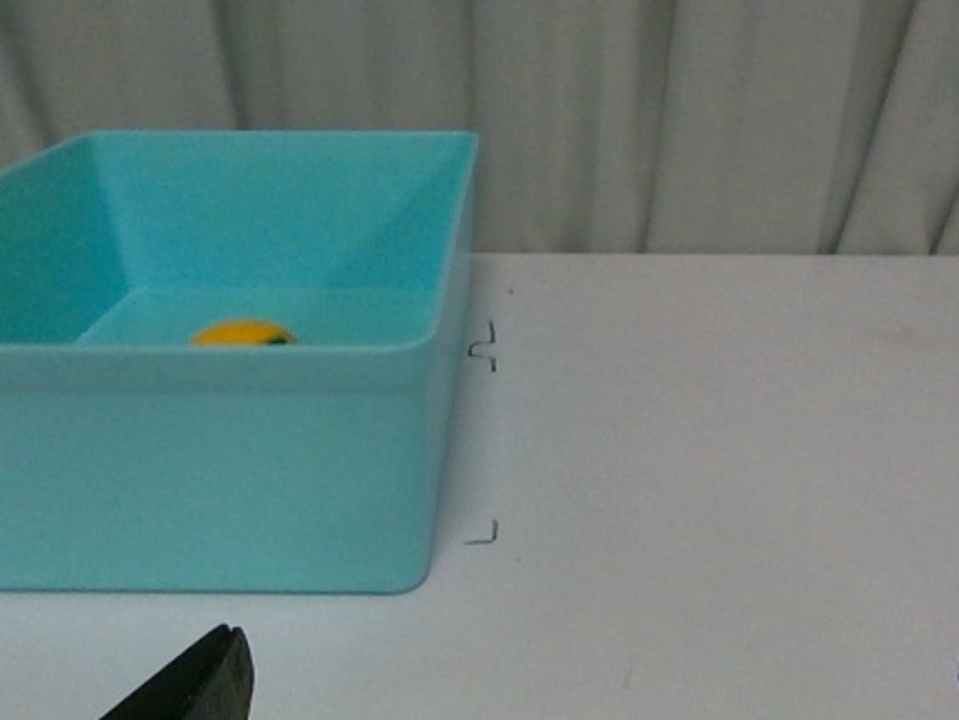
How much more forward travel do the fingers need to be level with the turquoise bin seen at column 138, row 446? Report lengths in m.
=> About 0.184 meters, forward only.
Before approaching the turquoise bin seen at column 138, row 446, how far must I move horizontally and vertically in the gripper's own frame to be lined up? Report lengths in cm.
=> It's 13.7 centimeters to the left and 8.1 centimeters down in the gripper's frame.
